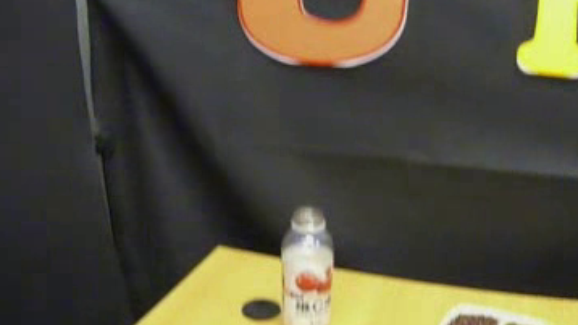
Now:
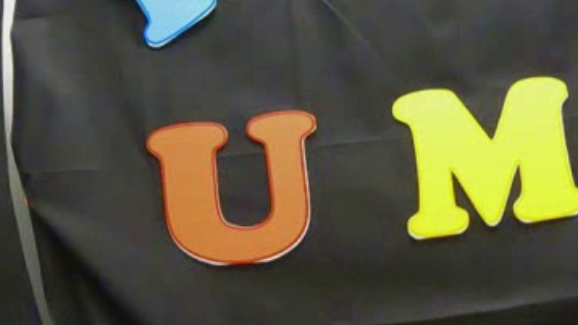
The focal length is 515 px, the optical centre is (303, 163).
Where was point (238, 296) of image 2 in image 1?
[305, 103]
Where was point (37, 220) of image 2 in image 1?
[93, 4]
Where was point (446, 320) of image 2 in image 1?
[537, 178]
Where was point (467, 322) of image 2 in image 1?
[560, 185]
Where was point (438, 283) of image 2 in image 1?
[537, 133]
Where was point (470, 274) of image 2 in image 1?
[575, 131]
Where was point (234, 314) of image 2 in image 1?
[297, 123]
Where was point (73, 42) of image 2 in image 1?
out of view
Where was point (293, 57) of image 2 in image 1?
out of view
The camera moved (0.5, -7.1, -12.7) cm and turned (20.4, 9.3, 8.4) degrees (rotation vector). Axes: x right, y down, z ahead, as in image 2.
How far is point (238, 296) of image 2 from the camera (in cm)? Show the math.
In image 1: (305, 103)
Lens distortion: too large to triangulate
Depth ~ 93.5 cm
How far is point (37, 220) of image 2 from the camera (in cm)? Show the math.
In image 1: (93, 4)
Lens distortion: too large to triangulate
Depth ~ 96.0 cm
